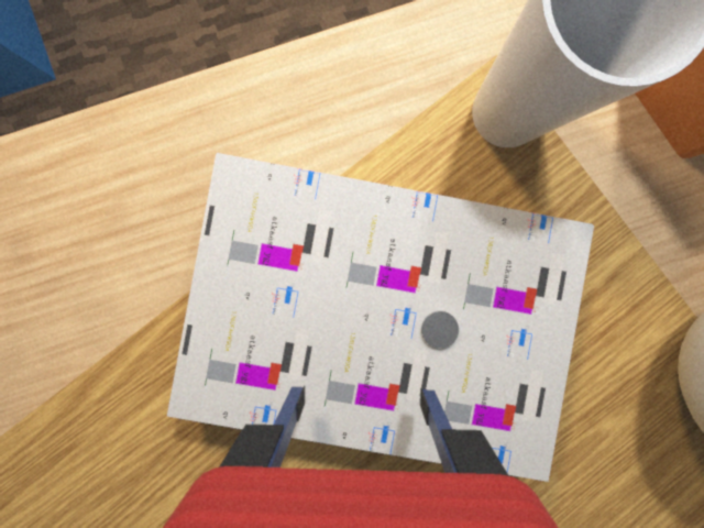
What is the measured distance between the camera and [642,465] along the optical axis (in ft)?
0.768

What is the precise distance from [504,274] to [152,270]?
0.237 m

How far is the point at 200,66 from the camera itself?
1.080 metres

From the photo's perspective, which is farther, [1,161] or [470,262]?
[1,161]

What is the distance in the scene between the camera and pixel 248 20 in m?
1.084

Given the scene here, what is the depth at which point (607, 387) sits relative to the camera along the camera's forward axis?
0.234 meters

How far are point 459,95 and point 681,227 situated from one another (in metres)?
0.190

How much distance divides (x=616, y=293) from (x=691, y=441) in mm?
122

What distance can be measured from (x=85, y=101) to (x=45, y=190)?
3.893 ft

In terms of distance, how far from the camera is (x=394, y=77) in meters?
0.231

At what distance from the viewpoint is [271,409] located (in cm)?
19.6

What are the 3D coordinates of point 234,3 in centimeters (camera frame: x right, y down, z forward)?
(-39.5, -87.7, 108.3)

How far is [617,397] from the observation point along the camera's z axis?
234mm

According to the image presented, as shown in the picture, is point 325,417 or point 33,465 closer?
point 325,417

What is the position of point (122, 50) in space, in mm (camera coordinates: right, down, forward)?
(-766, -715, 1074)

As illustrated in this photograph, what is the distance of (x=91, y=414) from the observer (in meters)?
0.225
